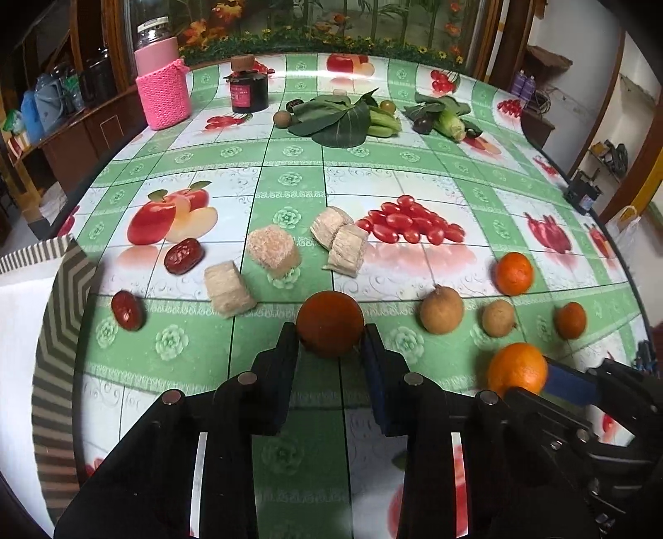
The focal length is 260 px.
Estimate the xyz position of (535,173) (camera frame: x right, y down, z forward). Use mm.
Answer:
(356, -168, 308)

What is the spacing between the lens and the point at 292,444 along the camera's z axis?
0.331 ft

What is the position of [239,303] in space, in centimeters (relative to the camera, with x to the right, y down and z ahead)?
(-4.6, 1.7, 12.6)

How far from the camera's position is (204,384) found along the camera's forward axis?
11.4cm

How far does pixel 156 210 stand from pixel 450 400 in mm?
243

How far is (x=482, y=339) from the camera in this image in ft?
0.457

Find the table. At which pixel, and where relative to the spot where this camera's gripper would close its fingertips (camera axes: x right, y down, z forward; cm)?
(290, 166), offset (-3.5, -13.3, 9.4)

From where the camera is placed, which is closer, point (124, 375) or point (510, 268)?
point (124, 375)

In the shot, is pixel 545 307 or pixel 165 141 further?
pixel 165 141

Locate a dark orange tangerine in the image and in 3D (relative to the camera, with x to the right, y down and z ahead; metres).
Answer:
(330, 321), at (0.001, 0.021, 0.106)

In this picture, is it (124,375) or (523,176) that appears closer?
(124,375)

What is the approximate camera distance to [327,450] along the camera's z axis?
100 mm

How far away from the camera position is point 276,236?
150mm

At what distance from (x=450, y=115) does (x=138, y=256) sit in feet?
1.340

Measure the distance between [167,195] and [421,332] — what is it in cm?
23.8

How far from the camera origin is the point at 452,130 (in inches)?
11.46

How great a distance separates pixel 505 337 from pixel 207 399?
176 mm

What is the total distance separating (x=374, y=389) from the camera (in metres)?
0.083

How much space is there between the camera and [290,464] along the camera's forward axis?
9.4 cm

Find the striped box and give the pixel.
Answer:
(62, 290)
